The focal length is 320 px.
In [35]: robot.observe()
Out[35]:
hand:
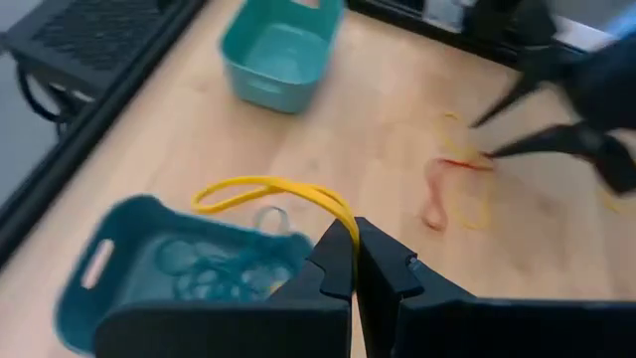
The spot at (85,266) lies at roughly 8.2 inches from the camera.
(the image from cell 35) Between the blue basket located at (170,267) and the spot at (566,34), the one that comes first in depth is the blue basket located at (170,267).
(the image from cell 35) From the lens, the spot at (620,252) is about 13.8 inches away.
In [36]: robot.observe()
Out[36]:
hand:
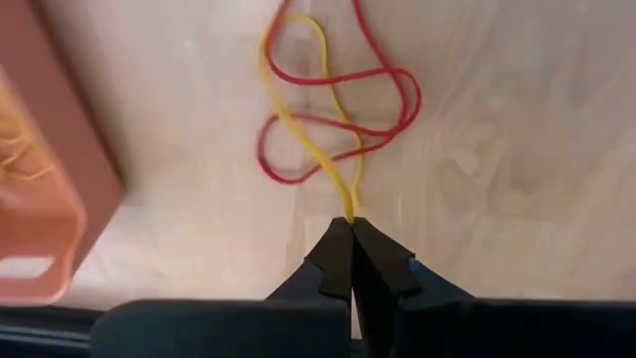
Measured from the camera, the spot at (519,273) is 7.6 inches away.
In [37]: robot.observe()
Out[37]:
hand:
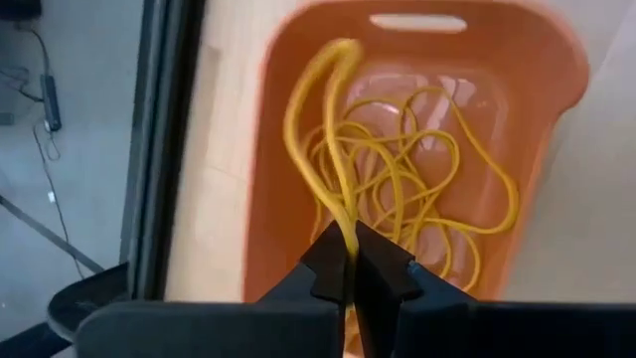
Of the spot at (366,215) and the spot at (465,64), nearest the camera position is the spot at (465,64).
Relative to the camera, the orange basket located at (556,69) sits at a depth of 3.7 inches.
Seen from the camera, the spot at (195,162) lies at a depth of 8.7 inches.
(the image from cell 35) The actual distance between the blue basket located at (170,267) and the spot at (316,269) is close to 9.1 inches.
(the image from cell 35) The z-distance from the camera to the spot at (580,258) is 13.4 inches.
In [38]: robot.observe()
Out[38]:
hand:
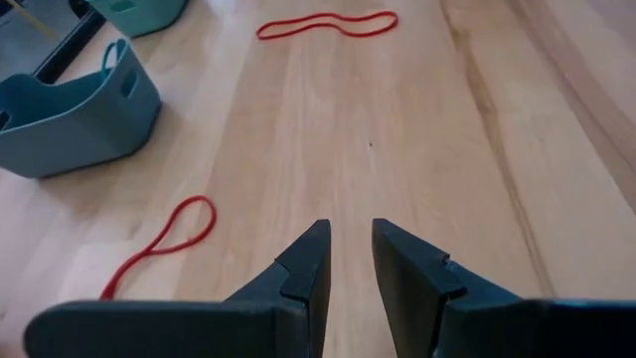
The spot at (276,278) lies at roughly 2.6 inches from the camera.
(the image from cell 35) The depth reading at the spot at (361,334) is 10.5 inches.
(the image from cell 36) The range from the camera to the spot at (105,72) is 5.6 inches.
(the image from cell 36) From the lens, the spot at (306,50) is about 5.2 inches away.
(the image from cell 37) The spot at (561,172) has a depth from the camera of 5.3 inches.
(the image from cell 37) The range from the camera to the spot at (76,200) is 70.5 inches.
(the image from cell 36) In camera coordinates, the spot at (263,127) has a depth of 6.0 inches.
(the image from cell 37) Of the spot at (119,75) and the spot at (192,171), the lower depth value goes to the spot at (192,171).
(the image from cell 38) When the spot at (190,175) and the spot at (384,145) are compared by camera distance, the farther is the spot at (190,175).
